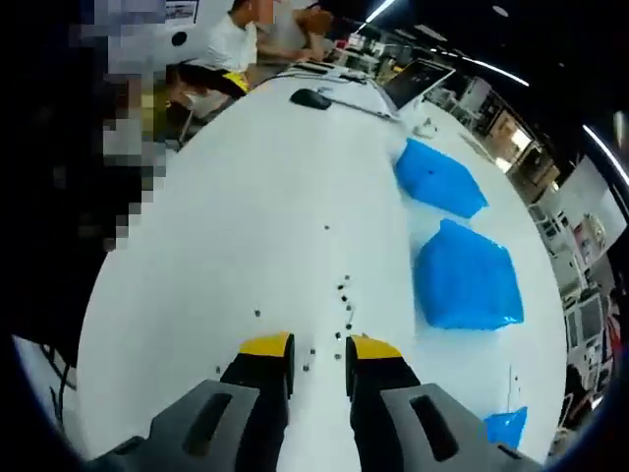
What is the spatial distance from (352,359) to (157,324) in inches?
6.43

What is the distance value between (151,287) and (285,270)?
0.14 m

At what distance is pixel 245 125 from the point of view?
12.46 inches

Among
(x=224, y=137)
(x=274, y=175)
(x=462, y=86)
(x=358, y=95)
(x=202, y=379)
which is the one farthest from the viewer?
(x=462, y=86)

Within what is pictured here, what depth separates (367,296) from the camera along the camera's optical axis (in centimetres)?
19.4

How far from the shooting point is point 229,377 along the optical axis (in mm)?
62

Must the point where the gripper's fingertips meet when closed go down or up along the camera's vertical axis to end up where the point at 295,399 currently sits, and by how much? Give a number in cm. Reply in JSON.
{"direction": "down", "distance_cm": 7.4}

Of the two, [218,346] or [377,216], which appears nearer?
[218,346]

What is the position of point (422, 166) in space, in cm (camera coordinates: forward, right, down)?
(27.8, 15.7, -10.9)

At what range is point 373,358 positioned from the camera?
80mm

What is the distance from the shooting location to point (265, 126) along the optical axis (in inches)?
12.83

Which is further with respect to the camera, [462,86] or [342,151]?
[462,86]

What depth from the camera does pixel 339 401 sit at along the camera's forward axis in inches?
5.23

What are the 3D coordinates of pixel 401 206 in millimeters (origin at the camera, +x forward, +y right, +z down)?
(284, 119, -45)

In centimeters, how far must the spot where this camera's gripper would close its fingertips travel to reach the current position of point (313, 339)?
4.7

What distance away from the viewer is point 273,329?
15.7 centimetres

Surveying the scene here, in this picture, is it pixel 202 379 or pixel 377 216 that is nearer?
pixel 202 379

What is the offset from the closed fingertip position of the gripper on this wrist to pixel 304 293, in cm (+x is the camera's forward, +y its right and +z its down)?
(5.4, -2.5, -0.5)

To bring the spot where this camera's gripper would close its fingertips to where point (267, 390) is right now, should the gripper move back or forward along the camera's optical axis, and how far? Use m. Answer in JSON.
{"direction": "back", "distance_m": 0.070}

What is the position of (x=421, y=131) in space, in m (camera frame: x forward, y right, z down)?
(0.494, 0.294, -0.308)

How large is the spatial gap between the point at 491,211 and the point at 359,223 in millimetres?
426

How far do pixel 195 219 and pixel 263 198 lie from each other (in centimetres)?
8.3

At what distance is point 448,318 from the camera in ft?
0.54

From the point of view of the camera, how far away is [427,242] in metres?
0.26

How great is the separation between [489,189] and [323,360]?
68.1 centimetres

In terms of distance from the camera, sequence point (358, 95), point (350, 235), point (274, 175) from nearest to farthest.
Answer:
point (350, 235) < point (274, 175) < point (358, 95)

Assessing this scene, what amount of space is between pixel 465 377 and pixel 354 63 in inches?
217.81
